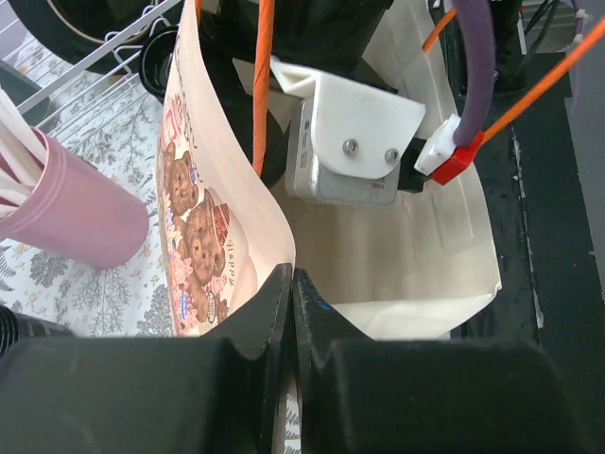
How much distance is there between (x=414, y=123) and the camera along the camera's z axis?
14.5 cm

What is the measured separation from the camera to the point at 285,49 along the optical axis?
172mm

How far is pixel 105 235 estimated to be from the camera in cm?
39.7

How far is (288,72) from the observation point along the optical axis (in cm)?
15.0

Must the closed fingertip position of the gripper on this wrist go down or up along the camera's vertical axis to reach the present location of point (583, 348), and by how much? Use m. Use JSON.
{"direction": "down", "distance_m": 0.087}

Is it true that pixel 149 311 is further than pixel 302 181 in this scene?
Yes

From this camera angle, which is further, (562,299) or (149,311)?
(149,311)

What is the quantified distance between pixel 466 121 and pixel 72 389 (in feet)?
0.42

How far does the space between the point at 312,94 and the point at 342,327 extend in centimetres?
9.2

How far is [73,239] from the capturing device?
37.8 cm

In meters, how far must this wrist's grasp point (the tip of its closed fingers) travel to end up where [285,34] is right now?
0.11

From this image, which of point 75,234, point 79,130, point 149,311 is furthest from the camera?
point 79,130

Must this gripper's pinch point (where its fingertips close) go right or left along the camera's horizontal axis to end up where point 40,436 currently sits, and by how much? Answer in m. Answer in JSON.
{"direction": "left", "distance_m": 0.018}

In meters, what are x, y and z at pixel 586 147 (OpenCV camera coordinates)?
(0.307, -0.088, 0.386)

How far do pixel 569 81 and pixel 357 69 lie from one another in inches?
14.22

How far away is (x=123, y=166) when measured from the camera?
516 millimetres

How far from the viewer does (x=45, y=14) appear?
0.46m

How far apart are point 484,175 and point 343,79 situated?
1.075ft

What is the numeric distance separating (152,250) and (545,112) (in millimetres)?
484

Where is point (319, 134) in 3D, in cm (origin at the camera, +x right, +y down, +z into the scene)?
(0.9, -3.4, 13.2)

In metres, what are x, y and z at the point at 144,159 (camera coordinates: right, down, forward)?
(-0.209, -0.098, 0.511)

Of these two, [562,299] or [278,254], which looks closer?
[278,254]

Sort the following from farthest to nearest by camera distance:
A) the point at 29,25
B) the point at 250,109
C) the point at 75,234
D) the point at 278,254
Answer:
1. the point at 29,25
2. the point at 75,234
3. the point at 250,109
4. the point at 278,254

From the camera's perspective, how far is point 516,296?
35.2 cm

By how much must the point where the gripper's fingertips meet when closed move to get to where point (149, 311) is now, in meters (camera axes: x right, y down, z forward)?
(-0.168, 0.077, 0.281)

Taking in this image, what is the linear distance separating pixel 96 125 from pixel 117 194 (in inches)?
8.11

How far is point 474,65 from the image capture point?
10.6cm
